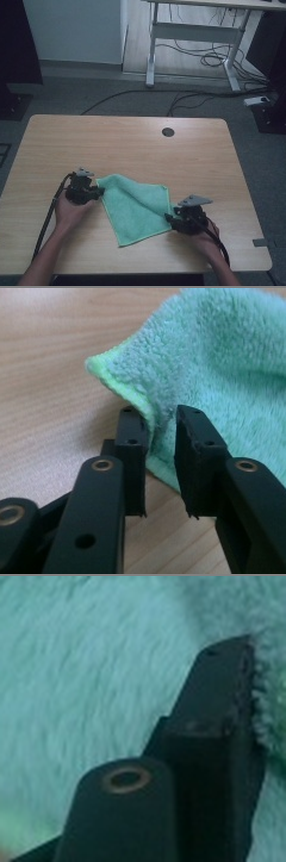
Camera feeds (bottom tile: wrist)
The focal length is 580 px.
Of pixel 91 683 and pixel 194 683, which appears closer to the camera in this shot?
pixel 194 683

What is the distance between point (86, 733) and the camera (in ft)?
0.338

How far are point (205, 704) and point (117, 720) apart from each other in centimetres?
2.7

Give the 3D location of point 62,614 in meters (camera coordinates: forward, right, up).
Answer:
(0.117, -0.015, 0.020)

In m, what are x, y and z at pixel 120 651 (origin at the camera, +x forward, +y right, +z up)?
(0.107, -0.004, 0.012)

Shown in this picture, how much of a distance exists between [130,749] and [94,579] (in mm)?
40

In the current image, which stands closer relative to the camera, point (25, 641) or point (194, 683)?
point (194, 683)

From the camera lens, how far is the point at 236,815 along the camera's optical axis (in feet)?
0.247

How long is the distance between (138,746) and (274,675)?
0.025 m

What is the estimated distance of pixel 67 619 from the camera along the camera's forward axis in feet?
0.379

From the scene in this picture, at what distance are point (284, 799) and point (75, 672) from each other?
0.141ft

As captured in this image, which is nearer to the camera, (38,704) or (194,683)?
(194,683)

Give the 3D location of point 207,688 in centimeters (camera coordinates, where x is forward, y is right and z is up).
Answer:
(8.2, 0.9, 0.4)

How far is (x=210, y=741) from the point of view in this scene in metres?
0.071

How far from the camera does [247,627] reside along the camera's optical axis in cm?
10.1

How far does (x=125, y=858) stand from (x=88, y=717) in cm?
4.6

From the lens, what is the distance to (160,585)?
0.116 meters

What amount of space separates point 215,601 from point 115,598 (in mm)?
21

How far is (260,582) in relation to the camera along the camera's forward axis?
4.10 inches

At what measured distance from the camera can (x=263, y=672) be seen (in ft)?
0.315

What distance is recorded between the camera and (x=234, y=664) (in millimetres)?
87
